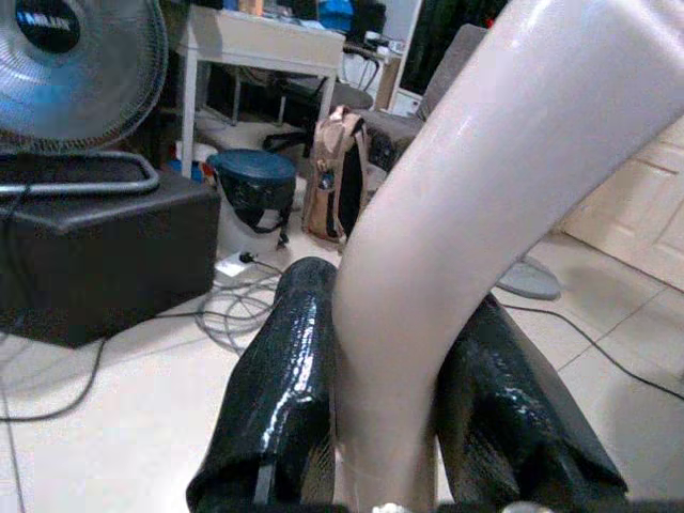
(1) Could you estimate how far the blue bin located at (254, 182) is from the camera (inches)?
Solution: 45.6
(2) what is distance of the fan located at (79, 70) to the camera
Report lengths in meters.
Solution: 0.778
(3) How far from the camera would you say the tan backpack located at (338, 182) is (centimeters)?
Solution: 139.4
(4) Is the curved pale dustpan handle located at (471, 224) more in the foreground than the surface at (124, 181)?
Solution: Yes.
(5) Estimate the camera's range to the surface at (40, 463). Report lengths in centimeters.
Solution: 69.1
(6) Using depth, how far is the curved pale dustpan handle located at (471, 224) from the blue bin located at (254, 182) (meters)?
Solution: 1.142
